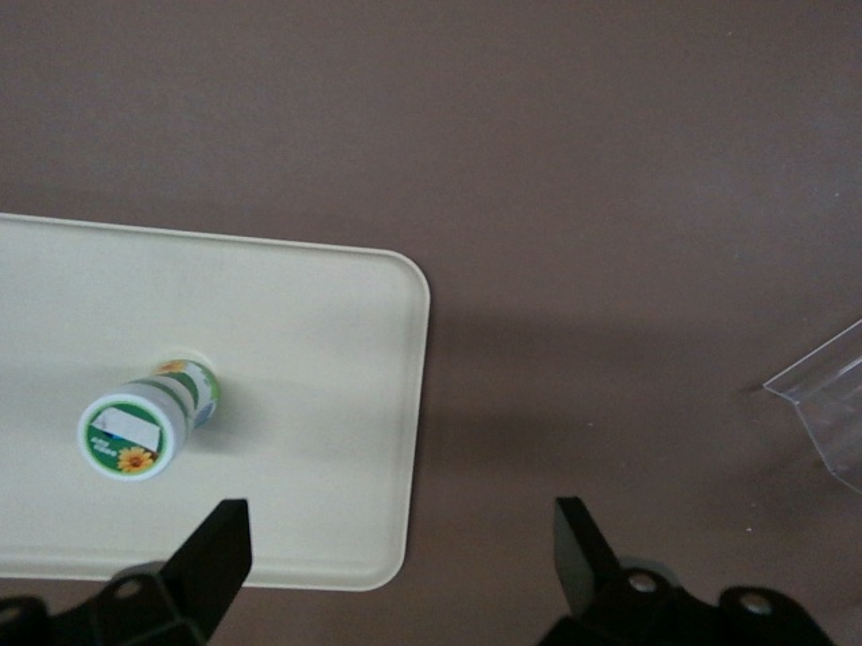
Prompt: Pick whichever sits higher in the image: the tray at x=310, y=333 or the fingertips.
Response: the tray at x=310, y=333

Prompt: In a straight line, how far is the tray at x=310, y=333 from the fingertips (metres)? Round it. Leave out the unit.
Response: 0.24

